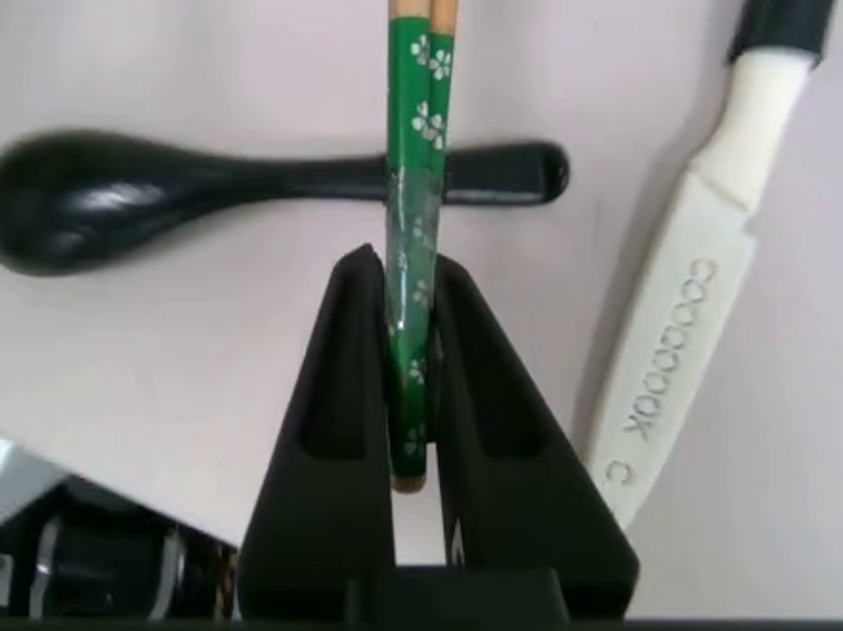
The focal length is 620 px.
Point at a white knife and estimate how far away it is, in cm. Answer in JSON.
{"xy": [696, 264], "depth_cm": 18.6}
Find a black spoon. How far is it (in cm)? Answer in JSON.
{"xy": [85, 192], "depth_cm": 15.9}
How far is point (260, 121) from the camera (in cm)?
18.6
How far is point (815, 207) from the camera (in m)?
0.20
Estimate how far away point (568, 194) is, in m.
0.19
